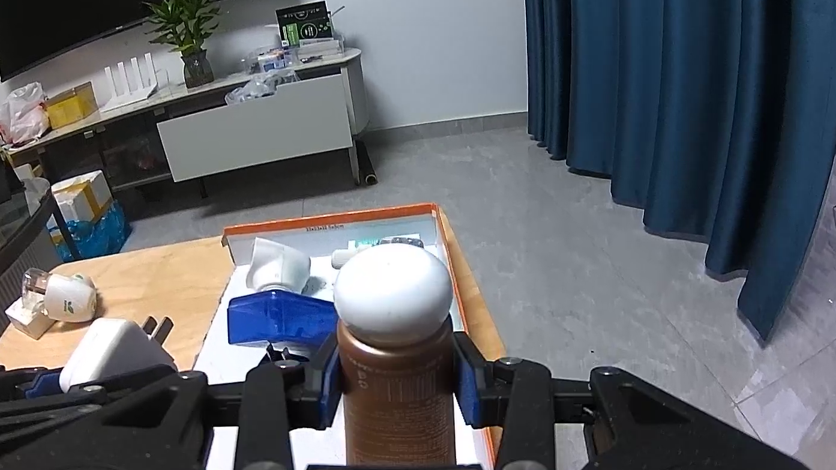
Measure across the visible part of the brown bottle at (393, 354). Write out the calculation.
True size: about 3.0 cm
Endpoints: (340, 356), (453, 353)
Size in pixels = sqrt((453 - 340)^2 + (356 - 353)^2) = 113 px
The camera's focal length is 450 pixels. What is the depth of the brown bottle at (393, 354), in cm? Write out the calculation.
Distance from the camera = focal length * true size / size in pixels = 450 * 3.0 / 113 = 11.9 cm
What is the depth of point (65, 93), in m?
1.344
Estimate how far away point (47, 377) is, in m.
0.137
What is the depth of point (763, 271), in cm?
69.2
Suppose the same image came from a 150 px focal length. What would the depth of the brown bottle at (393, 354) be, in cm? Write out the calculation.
Distance from the camera = focal length * true size / size in pixels = 150 * 3.0 / 113 = 4.0 cm
